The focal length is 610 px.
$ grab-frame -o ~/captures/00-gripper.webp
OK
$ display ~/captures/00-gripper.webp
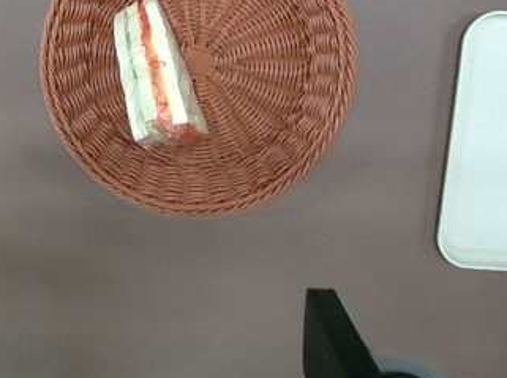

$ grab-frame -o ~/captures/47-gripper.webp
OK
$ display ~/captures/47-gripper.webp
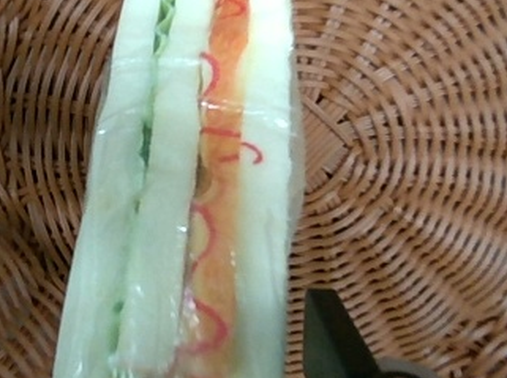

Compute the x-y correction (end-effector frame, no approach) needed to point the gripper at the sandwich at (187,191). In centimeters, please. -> right: 1.5 centimetres, up: 3.4 centimetres
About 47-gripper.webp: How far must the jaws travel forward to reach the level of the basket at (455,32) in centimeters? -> approximately 6.4 centimetres
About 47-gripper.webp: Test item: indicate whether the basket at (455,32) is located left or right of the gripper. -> right
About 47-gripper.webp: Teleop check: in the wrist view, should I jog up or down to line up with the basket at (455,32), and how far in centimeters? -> up: 6.8 centimetres
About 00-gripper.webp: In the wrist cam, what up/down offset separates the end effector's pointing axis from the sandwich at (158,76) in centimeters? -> up: 1.4 centimetres
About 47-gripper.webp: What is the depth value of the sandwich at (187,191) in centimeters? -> approximately 14.5 centimetres
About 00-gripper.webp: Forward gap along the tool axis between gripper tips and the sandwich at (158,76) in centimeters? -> approximately 37.0 centimetres
